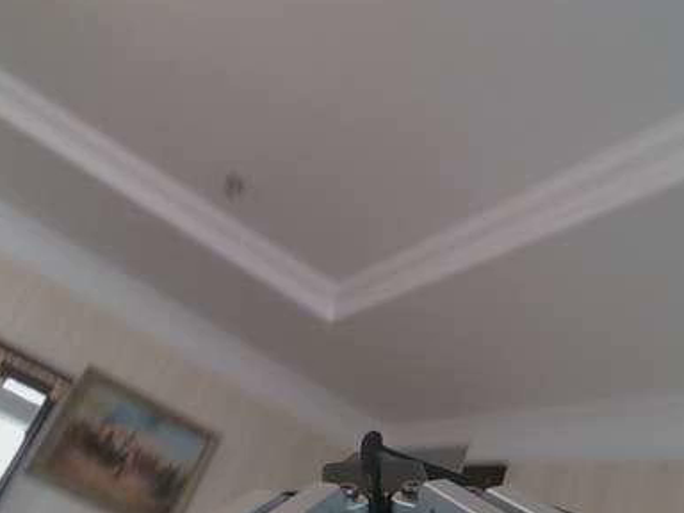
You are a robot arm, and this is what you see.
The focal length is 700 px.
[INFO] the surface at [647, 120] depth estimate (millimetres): 1723
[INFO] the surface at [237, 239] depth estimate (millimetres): 2966
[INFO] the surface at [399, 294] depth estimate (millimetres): 2668
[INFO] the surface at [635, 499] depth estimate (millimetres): 2452
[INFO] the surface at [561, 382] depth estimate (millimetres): 2801
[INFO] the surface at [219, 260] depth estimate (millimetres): 3049
